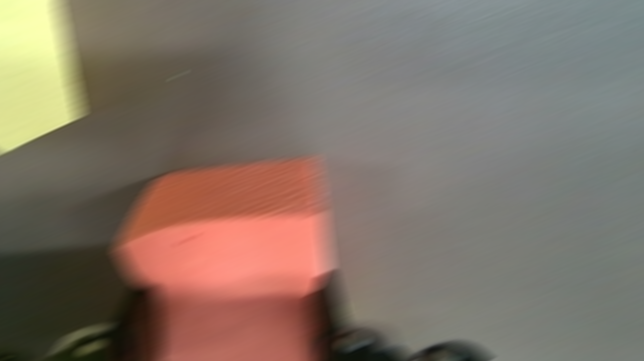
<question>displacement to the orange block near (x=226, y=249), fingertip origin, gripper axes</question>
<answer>Measured from the fingertips in the gripper frame, the orange block near (x=226, y=249) lies 0 cm to the left, 3 cm up and 3 cm back.</answer>
